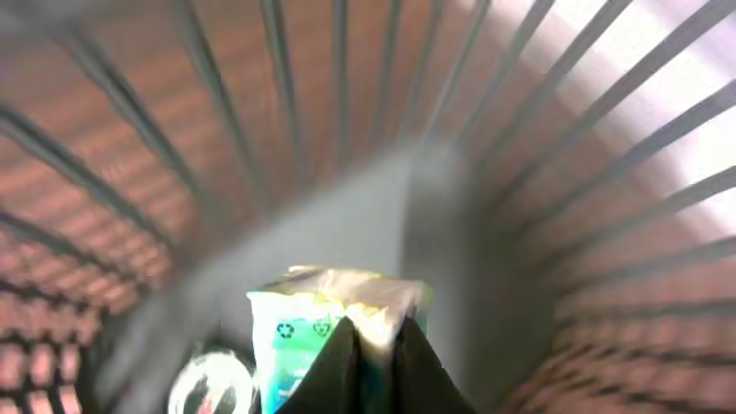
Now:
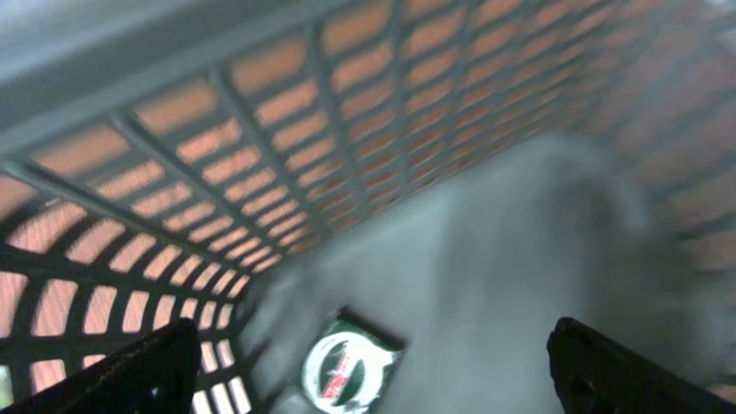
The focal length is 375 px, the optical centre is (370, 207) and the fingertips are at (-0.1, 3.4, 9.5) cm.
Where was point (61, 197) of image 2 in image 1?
out of view
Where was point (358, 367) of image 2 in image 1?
[226, 397]
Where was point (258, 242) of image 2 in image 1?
[114, 280]
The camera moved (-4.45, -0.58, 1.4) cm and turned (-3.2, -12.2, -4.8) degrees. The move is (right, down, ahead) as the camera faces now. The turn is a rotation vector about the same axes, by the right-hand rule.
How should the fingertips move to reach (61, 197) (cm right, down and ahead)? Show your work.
Match in image 1: out of view, so can't triangulate
Depth by eye ≈ 13.5 cm
Right of the camera ≈ -11.3 cm
Down from the camera ≈ -0.4 cm
Offset = (right, down, depth) − fingertips = (-11.3, -0.4, 13.5) − (-0.1, 3.4, 9.5) = (-11.2, -3.8, 4.0) cm
Between the fingers? no
